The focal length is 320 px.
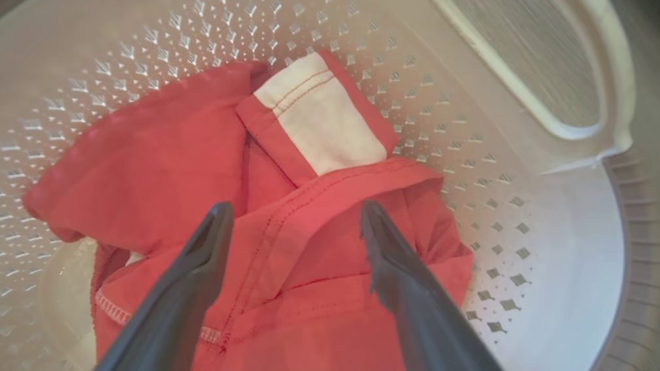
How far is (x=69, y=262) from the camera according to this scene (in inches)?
7.57

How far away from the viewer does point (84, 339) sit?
0.202 m

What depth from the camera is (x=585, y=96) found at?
1.094 feet

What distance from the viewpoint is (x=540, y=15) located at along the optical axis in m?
0.326

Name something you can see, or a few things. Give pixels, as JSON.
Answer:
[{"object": "clothing", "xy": [164, 161]}, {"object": "basket", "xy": [478, 161]}]

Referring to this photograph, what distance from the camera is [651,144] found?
334 mm

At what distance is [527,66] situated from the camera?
1.042 feet

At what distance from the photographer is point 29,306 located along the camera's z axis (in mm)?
175
